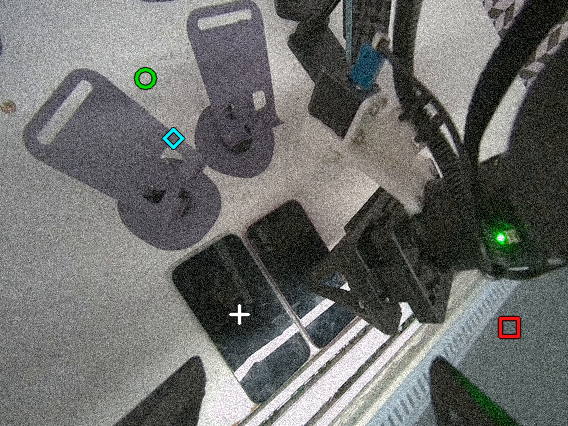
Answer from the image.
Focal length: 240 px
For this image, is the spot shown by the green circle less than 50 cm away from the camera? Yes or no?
yes

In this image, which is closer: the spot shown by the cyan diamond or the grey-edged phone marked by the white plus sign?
the spot shown by the cyan diamond

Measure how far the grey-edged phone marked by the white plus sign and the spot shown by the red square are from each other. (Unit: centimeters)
39.8 cm

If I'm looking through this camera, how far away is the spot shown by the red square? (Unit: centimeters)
32.0 cm

